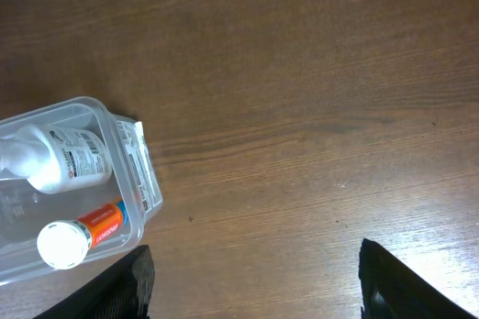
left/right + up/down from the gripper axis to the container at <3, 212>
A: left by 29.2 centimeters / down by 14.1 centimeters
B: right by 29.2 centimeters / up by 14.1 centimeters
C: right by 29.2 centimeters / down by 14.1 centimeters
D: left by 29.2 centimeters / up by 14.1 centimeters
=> A: left by 29.2 centimeters / down by 14.1 centimeters
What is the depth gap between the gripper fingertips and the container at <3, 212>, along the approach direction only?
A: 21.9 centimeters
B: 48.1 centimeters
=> A: 21.9 centimeters
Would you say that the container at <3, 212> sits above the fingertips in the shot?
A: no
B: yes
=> B: yes
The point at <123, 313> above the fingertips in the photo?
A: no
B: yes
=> A: no
